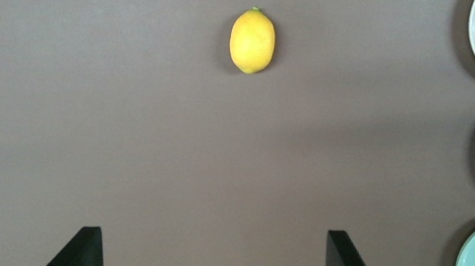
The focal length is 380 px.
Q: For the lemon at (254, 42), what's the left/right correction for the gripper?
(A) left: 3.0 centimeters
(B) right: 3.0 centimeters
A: B
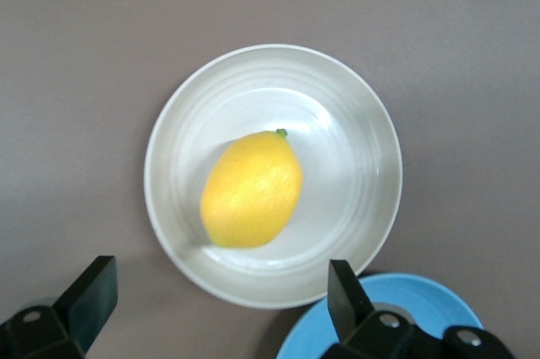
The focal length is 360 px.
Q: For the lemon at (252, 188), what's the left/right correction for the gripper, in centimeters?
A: Right: 1.4 centimeters
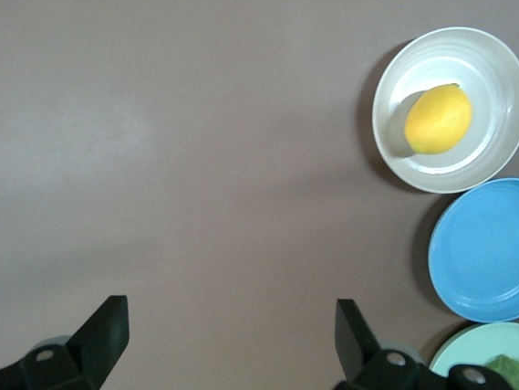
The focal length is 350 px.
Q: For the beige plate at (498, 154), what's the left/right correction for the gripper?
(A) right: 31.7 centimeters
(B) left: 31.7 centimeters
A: A
